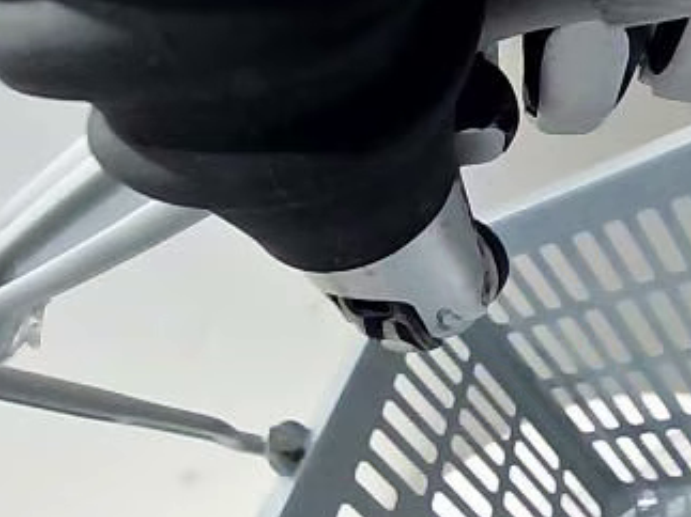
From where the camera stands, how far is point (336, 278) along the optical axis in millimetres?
108

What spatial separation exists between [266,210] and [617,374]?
30.8 centimetres

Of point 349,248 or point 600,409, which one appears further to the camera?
point 600,409

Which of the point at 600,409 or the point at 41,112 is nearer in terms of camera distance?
the point at 600,409

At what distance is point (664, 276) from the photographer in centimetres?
26.6

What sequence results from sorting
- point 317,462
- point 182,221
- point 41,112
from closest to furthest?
point 182,221 < point 317,462 < point 41,112

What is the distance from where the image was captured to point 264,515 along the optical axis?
0.266 m

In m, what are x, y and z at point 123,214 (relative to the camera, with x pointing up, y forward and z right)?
(0.010, 0.154, -0.049)

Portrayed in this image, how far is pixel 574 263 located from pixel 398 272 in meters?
0.223

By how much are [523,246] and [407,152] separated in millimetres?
243

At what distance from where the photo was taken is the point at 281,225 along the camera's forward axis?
3.66 inches

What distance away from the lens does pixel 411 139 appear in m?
0.065

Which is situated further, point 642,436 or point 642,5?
point 642,436

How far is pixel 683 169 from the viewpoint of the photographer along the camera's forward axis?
23.4 centimetres

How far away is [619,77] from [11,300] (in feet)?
0.547

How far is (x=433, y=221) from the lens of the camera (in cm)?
8.8

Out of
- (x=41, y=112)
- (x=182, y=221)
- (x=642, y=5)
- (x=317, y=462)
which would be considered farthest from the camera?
(x=41, y=112)

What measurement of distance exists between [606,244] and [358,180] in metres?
0.241

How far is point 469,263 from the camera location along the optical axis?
0.107m

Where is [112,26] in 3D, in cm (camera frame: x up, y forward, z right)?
(1.8, 5.3, -1.8)

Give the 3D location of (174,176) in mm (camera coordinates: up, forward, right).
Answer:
(10, 79, -19)

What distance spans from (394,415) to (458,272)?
197 mm

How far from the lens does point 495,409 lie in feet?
1.129
